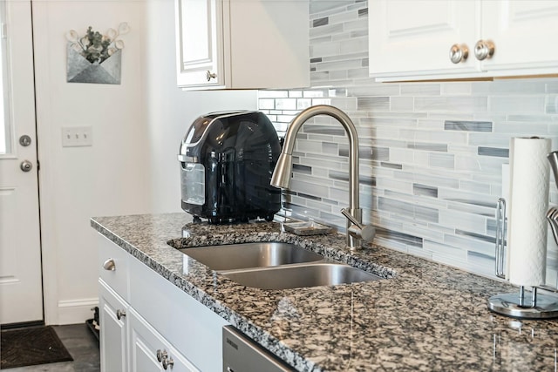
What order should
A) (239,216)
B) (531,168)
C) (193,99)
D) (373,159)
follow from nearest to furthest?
1. (531,168)
2. (373,159)
3. (239,216)
4. (193,99)

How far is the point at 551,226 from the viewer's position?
1.38 m

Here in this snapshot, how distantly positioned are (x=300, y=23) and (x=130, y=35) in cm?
204

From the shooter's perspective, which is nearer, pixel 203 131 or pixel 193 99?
pixel 203 131

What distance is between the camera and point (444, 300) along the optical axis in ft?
5.11

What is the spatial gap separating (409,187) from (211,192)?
0.81m

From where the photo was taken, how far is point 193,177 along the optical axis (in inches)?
106

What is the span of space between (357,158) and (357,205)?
13cm

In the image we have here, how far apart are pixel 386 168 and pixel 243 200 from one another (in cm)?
65

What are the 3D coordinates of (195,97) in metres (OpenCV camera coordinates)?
(-0.41, -0.43, 3.61)

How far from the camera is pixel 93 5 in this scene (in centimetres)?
425

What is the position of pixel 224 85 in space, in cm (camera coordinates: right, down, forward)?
(-18, -34, 249)

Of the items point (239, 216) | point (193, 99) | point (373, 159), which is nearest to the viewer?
point (373, 159)

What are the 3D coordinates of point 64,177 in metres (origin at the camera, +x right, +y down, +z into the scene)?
(-1.23, -0.05, 4.25)

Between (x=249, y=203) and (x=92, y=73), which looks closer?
(x=249, y=203)

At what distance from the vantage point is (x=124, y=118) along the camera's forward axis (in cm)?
439

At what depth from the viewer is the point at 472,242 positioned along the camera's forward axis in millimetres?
1819

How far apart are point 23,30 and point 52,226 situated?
3.63 ft

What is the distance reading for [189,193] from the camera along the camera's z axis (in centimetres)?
270

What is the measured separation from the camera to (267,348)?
1.36m

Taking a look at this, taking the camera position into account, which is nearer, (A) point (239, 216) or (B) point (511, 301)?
(B) point (511, 301)

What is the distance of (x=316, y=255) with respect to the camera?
7.29ft

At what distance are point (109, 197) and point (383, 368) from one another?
345 centimetres
